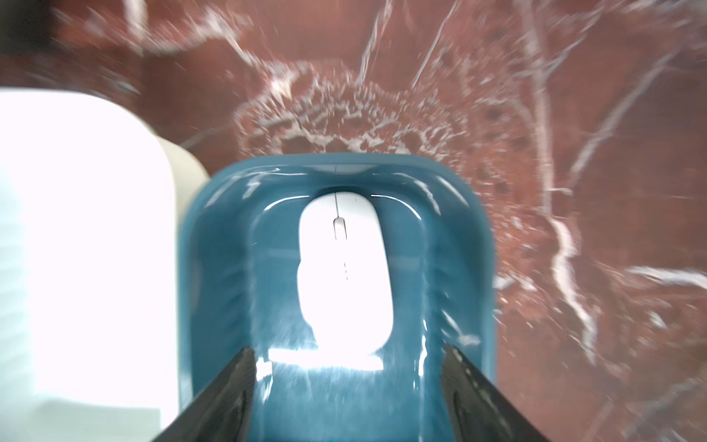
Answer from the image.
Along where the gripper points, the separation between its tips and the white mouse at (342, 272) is 7.1 cm.
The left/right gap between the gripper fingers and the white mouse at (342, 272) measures 0.5 cm to the left.
